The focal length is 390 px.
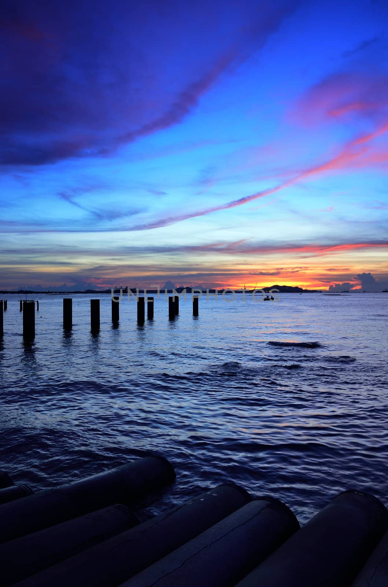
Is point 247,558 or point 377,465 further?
point 377,465

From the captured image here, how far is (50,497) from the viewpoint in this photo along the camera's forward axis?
4012 mm

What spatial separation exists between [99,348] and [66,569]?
62.4ft

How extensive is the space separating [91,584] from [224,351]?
57.1ft

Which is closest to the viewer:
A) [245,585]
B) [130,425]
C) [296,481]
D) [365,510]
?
[245,585]

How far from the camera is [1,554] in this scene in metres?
3.00

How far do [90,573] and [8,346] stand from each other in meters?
21.0

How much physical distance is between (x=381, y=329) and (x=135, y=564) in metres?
31.5

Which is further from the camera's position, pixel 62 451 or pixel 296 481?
pixel 62 451

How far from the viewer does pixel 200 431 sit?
317 inches

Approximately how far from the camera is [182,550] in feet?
9.90

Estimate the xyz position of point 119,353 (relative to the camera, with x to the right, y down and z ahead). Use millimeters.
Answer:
(-3737, 2991, 19656)

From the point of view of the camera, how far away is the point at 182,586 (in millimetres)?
2578

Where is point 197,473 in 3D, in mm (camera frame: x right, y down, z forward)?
(51, 2803, 6090)

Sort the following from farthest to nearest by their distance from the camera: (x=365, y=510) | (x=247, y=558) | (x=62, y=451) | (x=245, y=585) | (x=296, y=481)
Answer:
(x=62, y=451)
(x=296, y=481)
(x=365, y=510)
(x=247, y=558)
(x=245, y=585)

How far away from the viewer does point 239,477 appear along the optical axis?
5.99 meters

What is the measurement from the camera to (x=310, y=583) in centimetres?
264

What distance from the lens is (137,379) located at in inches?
525

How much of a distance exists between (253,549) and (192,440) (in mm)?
4495

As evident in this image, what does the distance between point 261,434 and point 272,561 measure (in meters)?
5.17

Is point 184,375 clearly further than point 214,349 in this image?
No

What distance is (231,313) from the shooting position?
5653 centimetres

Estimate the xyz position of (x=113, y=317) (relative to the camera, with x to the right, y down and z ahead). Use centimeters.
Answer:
(-733, 215, 3556)
